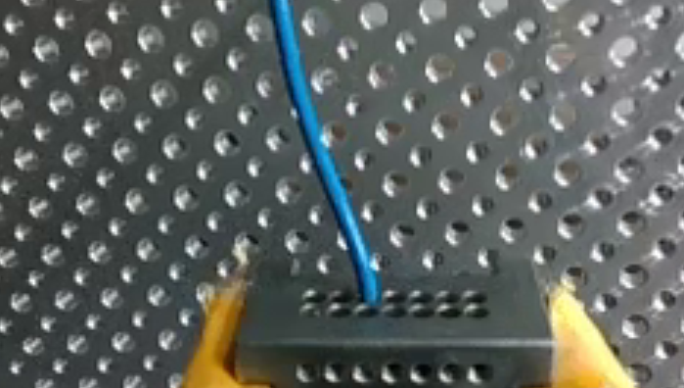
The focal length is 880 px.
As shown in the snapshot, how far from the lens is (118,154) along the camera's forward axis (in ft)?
1.095

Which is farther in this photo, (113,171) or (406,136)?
(113,171)

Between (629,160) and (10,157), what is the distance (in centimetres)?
22.8

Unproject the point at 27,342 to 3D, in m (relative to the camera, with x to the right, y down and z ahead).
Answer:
(-0.130, 0.062, 0.374)

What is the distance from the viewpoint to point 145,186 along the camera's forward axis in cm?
33.5

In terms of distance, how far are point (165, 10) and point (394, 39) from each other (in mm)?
81

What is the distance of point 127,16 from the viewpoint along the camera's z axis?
31.3 centimetres

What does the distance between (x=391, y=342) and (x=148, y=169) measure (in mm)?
235

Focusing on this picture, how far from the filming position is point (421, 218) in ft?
1.038

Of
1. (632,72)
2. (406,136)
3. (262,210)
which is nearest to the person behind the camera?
(632,72)

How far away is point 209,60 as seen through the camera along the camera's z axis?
0.312 meters

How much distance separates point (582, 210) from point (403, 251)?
66 millimetres

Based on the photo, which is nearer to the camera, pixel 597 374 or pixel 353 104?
pixel 597 374

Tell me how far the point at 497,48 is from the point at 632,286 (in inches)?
3.86

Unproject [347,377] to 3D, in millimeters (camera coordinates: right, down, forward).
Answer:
(1, 24, 115)

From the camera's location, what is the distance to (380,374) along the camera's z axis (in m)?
0.114

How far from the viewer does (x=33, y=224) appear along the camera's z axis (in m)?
0.351

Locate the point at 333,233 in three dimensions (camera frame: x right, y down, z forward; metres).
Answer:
(-0.003, 0.015, 0.325)

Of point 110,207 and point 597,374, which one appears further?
point 110,207

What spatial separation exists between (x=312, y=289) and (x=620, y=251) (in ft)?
0.677

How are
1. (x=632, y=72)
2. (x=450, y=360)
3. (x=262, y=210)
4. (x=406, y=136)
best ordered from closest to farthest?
(x=450, y=360) → (x=632, y=72) → (x=406, y=136) → (x=262, y=210)

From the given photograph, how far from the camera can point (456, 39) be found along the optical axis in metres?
0.292

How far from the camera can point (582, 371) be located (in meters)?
0.114
